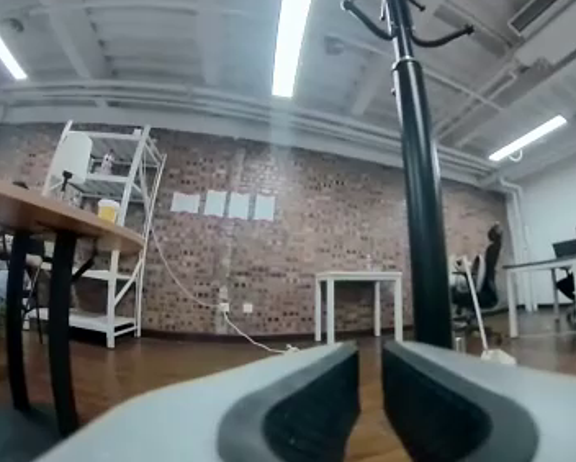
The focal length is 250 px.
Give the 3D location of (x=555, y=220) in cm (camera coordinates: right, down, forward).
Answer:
(383.6, -13.2, 226.7)

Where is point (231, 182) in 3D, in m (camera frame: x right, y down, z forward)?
(-0.598, -0.498, 2.621)

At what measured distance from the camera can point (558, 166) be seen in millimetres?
2182

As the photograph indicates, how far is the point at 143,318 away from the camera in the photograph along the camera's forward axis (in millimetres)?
2221

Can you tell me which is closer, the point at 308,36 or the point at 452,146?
the point at 308,36

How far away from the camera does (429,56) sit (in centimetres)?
179.8

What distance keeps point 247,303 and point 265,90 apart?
7.510 feet

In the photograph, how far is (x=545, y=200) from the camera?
7.979 feet

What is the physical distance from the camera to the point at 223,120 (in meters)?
2.732

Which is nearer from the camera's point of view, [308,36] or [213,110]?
[308,36]

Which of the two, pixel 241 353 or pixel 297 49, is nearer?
pixel 297 49

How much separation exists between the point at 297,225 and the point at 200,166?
1196 millimetres

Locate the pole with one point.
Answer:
[419, 202]

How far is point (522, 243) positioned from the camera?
2.792m

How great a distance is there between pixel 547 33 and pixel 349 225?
2.651 metres

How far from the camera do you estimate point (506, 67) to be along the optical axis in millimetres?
1384

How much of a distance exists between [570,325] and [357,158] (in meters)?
2.968

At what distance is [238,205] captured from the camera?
8.457ft
